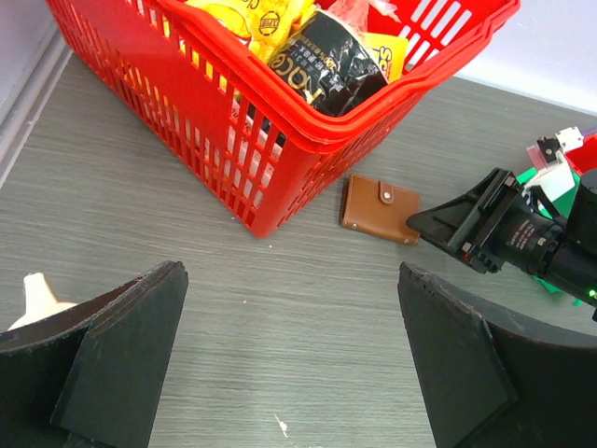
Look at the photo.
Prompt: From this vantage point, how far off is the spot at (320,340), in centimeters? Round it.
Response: 39 centimeters

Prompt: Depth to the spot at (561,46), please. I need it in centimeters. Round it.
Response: 67 centimeters

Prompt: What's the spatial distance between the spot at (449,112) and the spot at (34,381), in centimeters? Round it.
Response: 68 centimeters

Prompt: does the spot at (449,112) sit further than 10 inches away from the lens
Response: yep

